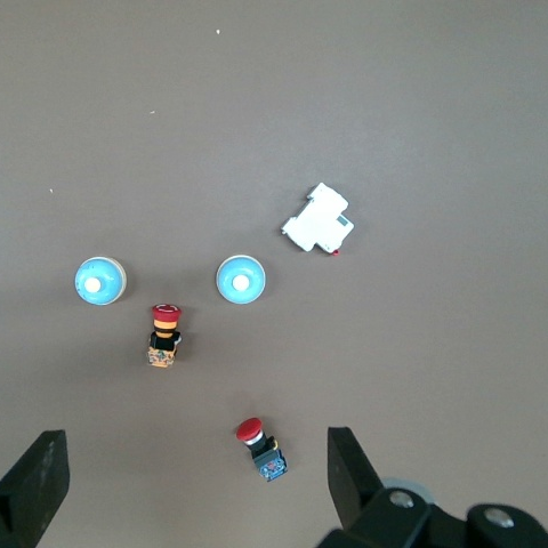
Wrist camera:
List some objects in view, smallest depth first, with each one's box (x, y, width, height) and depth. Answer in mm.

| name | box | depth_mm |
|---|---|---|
| blue round lid | [217, 255, 49, 49] | 545 |
| blue round lid | [75, 257, 52, 48] | 550 |
| toy figure | [147, 304, 35, 64] | 571 |
| toy figure | [236, 418, 52, 64] | 582 |

